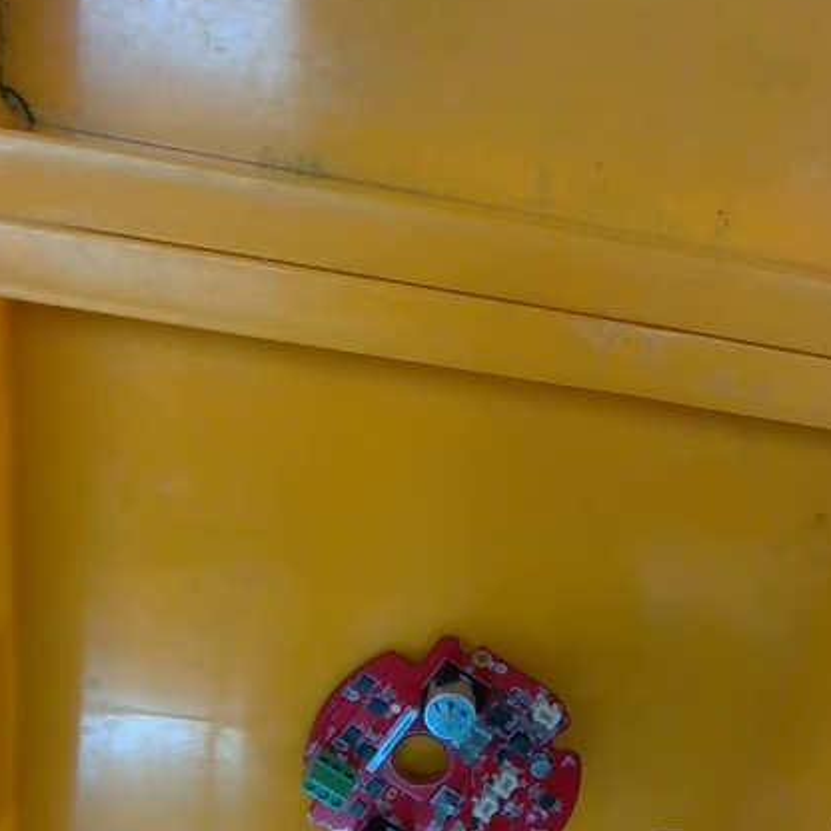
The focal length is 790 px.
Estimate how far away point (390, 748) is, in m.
0.261
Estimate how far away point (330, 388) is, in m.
0.228
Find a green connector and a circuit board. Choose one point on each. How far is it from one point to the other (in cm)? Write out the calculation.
Green connector: pixel (324, 778), depth: about 25.8 cm
Circuit board: pixel (498, 796), depth: about 26.2 cm
Difference in the image plane: about 5.8 cm
Depth difference = 26.2 - 25.8 = 0.4 cm
Distance = sqrt(difference in the image plane^2 + depth difference^2) = sqrt(5.8^2 + 0.4^2) = 5.8 cm
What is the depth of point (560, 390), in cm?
23.2
